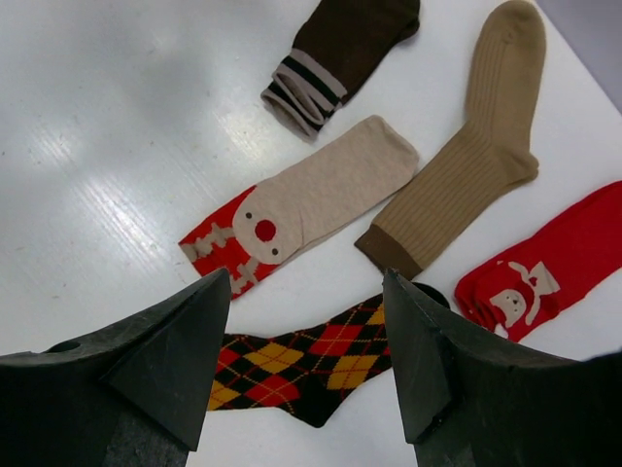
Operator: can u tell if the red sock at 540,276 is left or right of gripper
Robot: The red sock at 540,276 lies to the gripper's right.
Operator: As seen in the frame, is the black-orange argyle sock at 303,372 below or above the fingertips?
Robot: The black-orange argyle sock at 303,372 appears below the fingertips in the frame.
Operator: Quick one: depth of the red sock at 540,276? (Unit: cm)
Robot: From the lens, the red sock at 540,276 is about 40.5 cm away.
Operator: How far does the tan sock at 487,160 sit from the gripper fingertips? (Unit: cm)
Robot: The gap between the jaw tips and the tan sock at 487,160 is about 32.5 cm.
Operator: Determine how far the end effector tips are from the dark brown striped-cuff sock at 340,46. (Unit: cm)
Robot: The separation between the fingertips and the dark brown striped-cuff sock at 340,46 measures 31.7 cm.
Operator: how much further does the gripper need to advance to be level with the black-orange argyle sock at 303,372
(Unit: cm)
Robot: The remaining forward travel before the fingers are even with the black-orange argyle sock at 303,372 is 5.7 cm.
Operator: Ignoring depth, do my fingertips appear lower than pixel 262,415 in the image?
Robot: No.
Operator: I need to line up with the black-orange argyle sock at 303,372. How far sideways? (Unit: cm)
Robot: The arm's lateral step to align the jaws with the black-orange argyle sock at 303,372 is 1.0 cm left.
